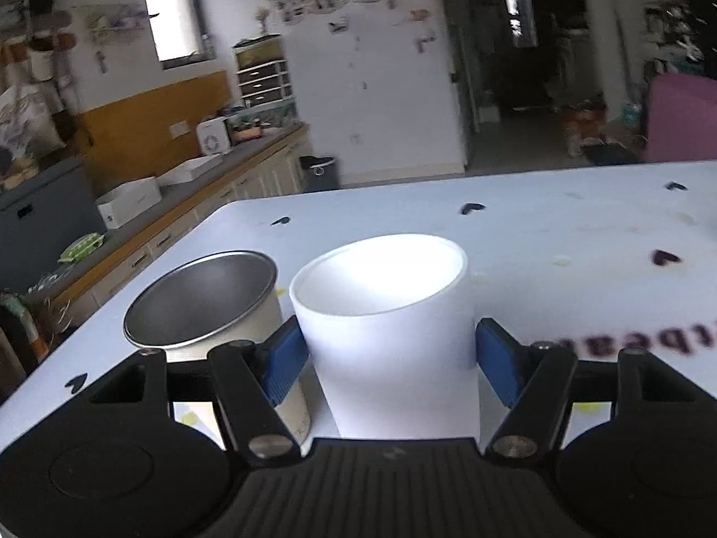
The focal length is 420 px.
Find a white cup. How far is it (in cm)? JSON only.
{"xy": [416, 325], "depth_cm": 11.8}
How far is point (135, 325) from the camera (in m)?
0.163
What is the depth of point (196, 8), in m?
2.535
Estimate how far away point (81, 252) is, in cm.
115.9
